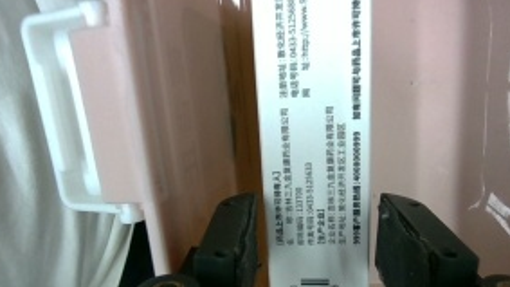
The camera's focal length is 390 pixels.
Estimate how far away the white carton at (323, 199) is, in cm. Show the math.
Actual size ≈ 2.2 cm
Endpoints: (265, 199), (368, 199)
Apparent size = 368 - 265 = 103 px
Depth = focal length × actual size / apparent size = 390 × 2.2 / 103 = 8.3 cm
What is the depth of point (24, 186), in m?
0.21
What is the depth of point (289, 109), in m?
0.08
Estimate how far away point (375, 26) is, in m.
0.18
